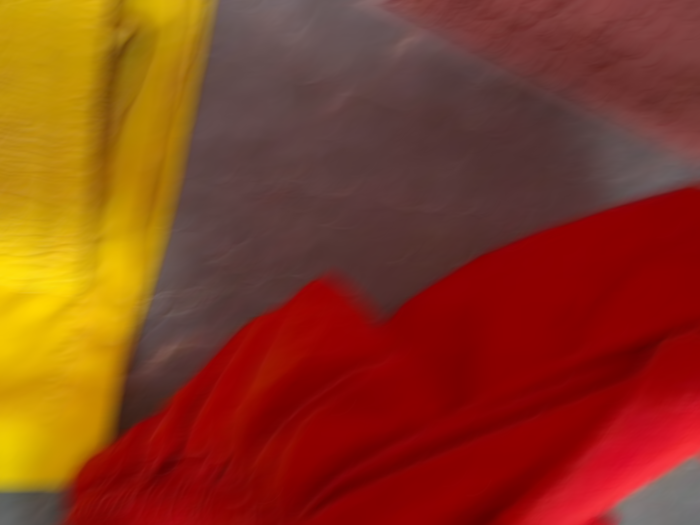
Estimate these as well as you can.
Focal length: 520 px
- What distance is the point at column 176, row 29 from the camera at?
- It's roughly 30.5 cm from the lens.
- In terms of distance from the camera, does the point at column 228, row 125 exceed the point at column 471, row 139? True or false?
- False
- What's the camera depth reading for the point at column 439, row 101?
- 41.2 cm, roughly.
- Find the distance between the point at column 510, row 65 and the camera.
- I'd estimate 45.8 cm.
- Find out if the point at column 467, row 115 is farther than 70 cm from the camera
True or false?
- False
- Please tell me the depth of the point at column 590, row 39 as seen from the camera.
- 45.7 cm or so.
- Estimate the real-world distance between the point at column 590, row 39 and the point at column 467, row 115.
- Just about 12.5 cm.
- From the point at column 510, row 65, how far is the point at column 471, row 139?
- Roughly 8.5 cm in a straight line.
